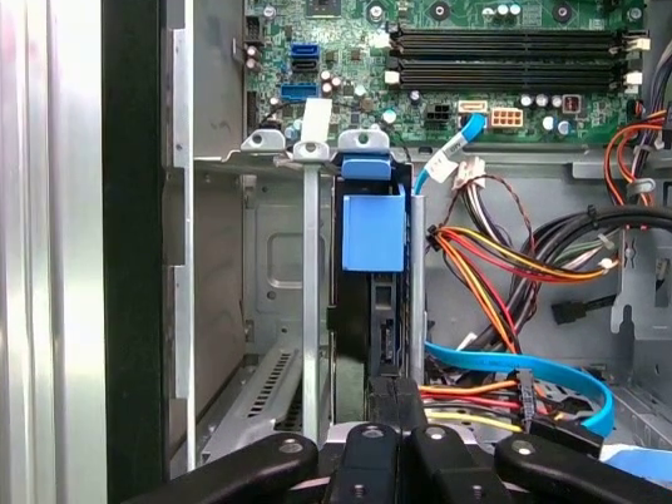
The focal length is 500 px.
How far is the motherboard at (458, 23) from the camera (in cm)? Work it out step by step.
True size ≈ 24.7 cm
Edge pixels: (246, 23), (643, 23)
Apparent size = 643 - 246 = 397 px
Distance from the camera = focal length * true size / apparent size = 500 * 24.7 / 397 = 31.1 cm
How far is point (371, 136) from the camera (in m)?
0.170
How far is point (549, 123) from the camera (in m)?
0.303
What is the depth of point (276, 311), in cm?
33.3
